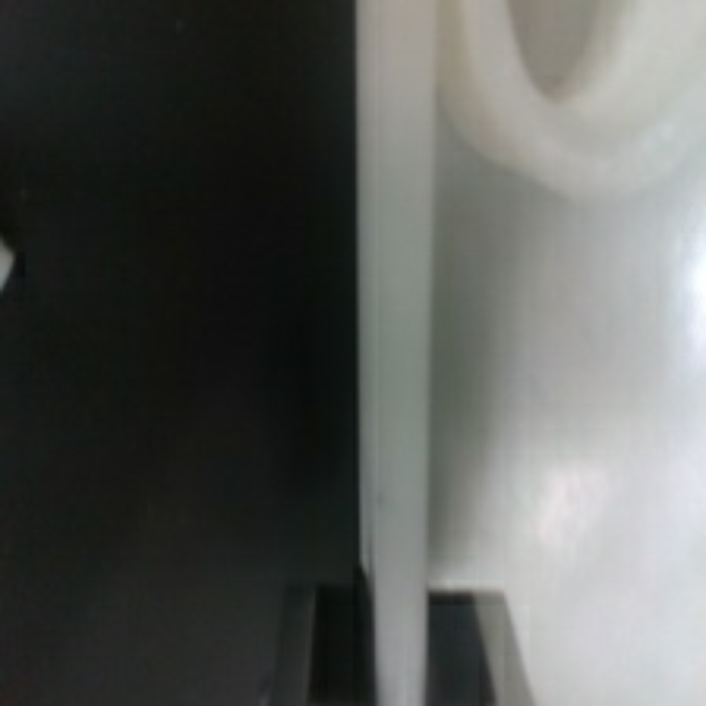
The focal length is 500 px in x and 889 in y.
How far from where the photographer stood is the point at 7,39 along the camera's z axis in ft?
0.319

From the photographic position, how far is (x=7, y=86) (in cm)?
9.9

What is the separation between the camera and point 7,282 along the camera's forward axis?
0.342ft
